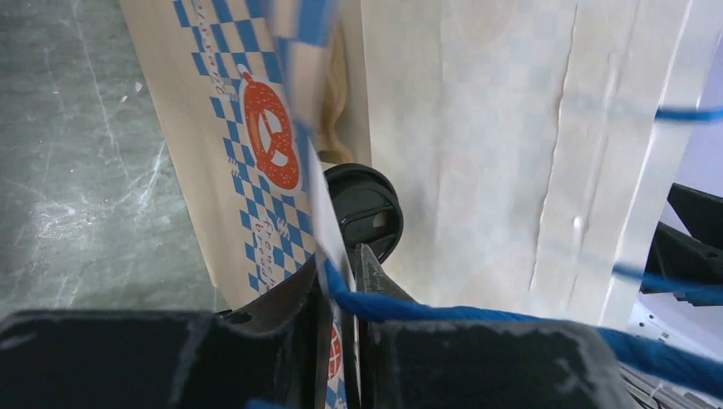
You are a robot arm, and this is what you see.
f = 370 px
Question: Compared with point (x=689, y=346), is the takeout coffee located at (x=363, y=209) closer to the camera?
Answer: Yep

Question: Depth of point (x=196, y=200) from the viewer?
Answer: Somewhere near 29.7 centimetres.

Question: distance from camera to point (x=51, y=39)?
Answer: It's roughly 23.7 centimetres from the lens.

